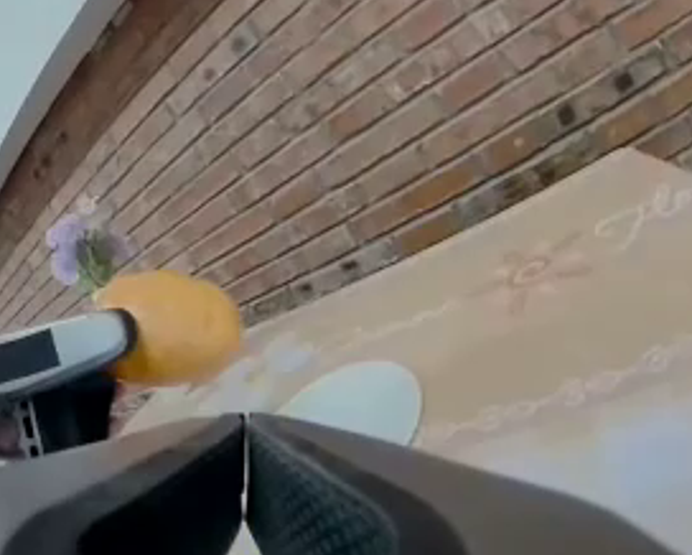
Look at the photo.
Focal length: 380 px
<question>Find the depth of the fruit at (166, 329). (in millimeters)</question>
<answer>189</answer>
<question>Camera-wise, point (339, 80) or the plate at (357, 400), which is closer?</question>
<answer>plate at (357, 400)</answer>
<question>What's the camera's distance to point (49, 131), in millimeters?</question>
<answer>785</answer>
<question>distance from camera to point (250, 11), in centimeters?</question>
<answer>58.2</answer>
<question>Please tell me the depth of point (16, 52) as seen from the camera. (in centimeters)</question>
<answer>55.2</answer>
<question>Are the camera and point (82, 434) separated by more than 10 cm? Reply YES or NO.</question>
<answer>YES</answer>
